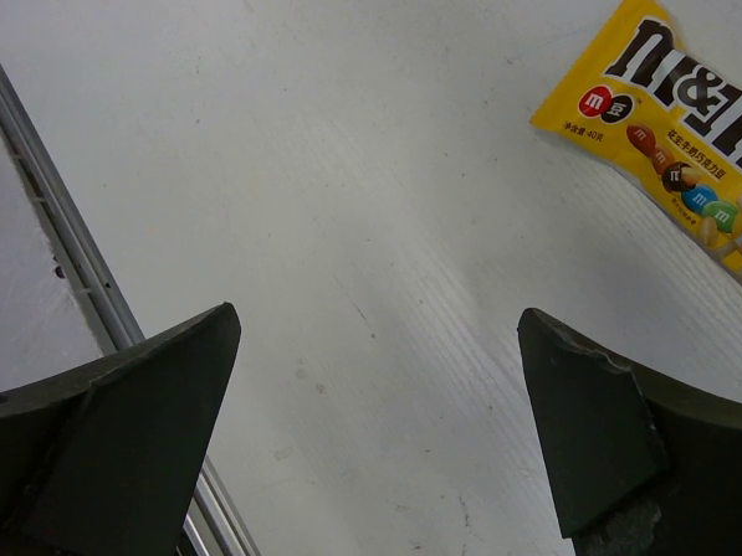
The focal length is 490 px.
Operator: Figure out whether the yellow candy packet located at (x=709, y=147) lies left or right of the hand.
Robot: right
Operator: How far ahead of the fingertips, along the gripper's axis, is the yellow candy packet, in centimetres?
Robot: 6.7 cm
